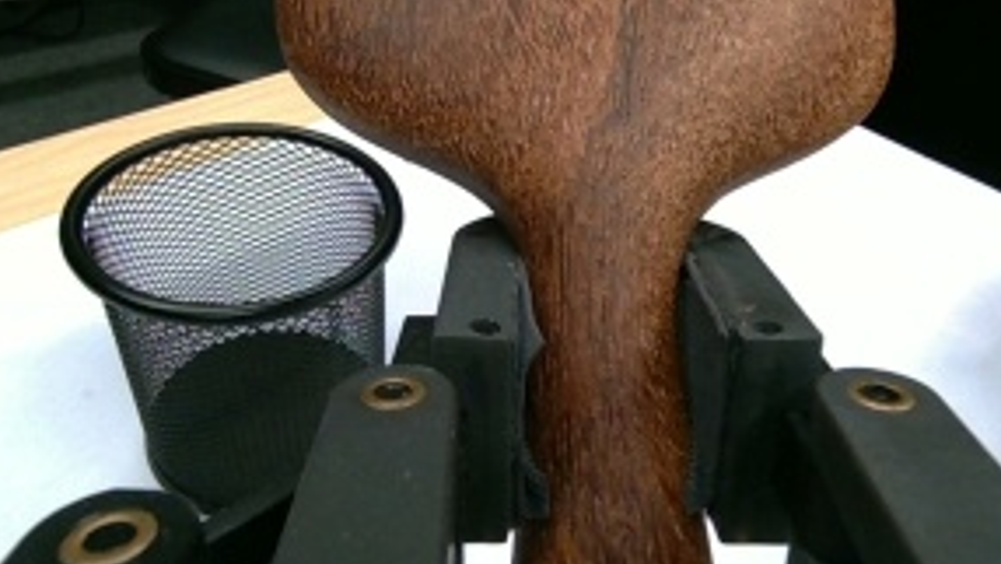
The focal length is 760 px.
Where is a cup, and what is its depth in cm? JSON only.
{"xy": [229, 225], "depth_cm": 25.5}
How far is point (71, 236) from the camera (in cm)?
19.3
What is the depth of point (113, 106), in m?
1.57
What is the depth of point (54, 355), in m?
0.29
